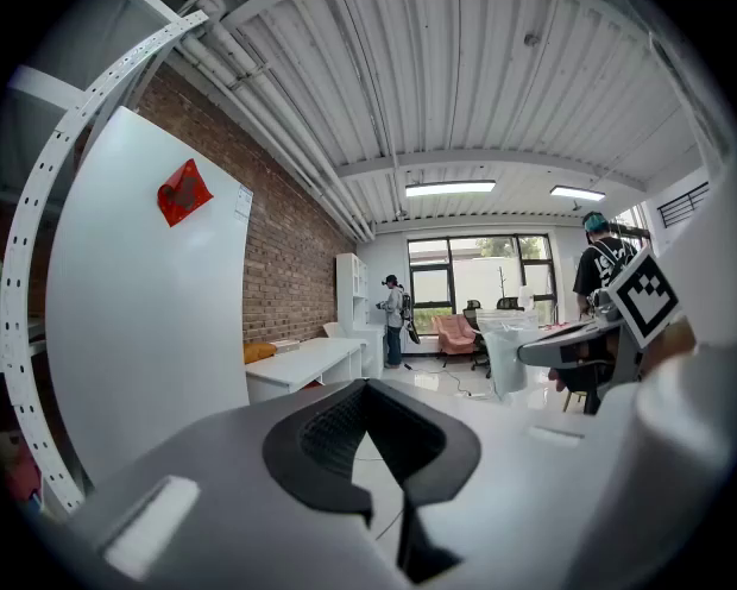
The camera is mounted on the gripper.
Question: What distance is point (271, 306) from the camera at?
Options: 2.28 m | 3.64 m | 1.43 m
Answer: 1.43 m

Question: Ranking point (214, 341) and point (249, 280) by distance from the camera, which comes out farther?
Options: point (249, 280) | point (214, 341)
Answer: point (249, 280)

Question: From the camera's point of view, is point (380, 327) or point (378, 230) farther away?
Options: point (378, 230) | point (380, 327)
Answer: point (378, 230)

Question: Which has the larger distance to the camera, point (327, 399) or point (493, 258)?
Options: point (493, 258) | point (327, 399)
Answer: point (493, 258)

Question: what's the real distance point (271, 306) to point (327, 399)
Options: 2.55 m | 1.57 m
Answer: 1.57 m

Question: I'd like to know the distance between point (249, 280) and point (214, 341).
Options: 0.95 m | 0.55 m | 0.31 m | 1.65 m
Answer: 0.95 m

